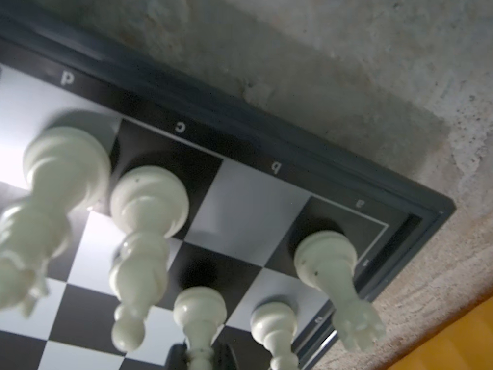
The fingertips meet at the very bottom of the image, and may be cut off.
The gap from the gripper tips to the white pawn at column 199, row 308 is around 13mm.
